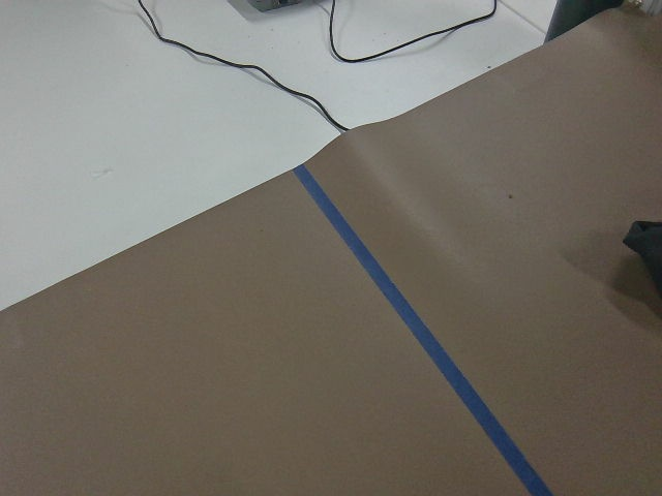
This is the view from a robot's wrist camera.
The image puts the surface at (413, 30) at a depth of 0.637 m.
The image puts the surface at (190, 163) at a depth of 0.539 m.
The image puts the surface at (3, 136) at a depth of 0.576 m.
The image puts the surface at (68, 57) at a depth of 0.650 m.
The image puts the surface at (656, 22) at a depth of 0.449 m.
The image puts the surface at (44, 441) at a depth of 0.294 m.
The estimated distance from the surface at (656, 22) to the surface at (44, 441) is 0.606 m.
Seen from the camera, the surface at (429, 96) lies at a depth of 0.574 m.
